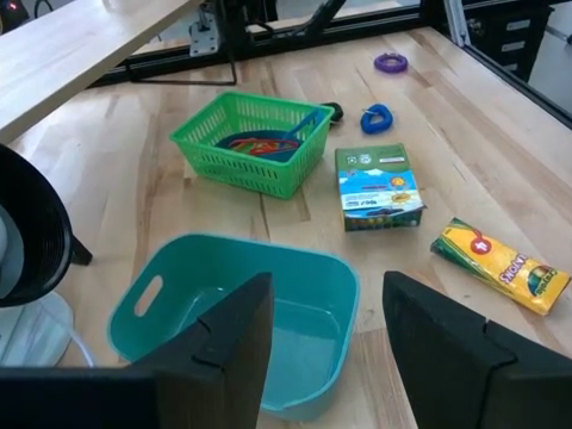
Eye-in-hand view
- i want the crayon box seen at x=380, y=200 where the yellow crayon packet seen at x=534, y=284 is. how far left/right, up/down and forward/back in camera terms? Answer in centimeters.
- Right by 9.7 centimetres / down by 6.4 centimetres / back by 7.0 centimetres
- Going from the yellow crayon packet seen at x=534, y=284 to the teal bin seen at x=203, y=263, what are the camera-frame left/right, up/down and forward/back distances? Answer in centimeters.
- Left by 24.8 centimetres / up by 1.2 centimetres / forward by 2.9 centimetres
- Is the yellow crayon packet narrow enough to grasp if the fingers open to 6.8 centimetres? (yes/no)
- Yes
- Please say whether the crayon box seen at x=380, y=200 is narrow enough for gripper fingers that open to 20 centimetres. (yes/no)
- Yes
